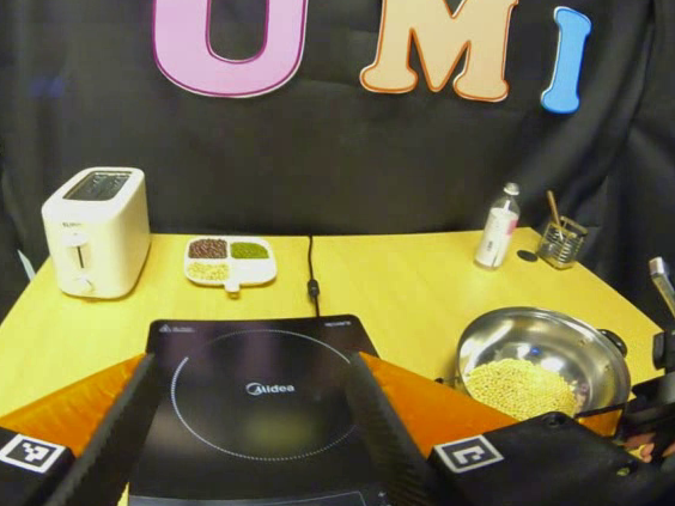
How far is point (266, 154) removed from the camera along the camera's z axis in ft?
2.252

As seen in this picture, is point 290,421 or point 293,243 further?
point 293,243

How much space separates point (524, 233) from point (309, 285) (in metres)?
0.653

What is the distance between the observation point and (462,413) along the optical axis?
11.2 cm

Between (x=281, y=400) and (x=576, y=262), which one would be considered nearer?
(x=281, y=400)

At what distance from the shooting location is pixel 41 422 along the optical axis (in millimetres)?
77

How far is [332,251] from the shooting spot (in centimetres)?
73.4

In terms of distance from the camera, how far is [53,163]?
22.56 inches

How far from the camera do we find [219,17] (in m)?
0.514

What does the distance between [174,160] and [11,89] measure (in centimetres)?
38.4

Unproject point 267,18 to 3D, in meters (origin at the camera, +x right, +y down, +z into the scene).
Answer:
(-0.102, -0.453, 0.533)

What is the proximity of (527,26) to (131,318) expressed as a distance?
1018mm

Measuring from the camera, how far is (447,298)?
63.4cm

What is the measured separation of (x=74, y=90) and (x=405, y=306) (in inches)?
28.46

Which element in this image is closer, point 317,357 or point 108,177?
point 317,357

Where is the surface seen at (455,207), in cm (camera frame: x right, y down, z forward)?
(28.0, -11.1, 86.7)

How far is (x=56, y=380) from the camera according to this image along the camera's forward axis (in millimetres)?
337

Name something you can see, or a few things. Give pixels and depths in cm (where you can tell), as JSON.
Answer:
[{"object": "white toaster", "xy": [96, 230], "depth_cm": 43.4}, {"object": "wire holder", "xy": [560, 241]}, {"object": "steel pot", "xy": [541, 360], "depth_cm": 48.6}, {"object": "black induction cooktop", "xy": [255, 426], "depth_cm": 32.7}, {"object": "small bottle", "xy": [499, 225], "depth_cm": 68.4}]
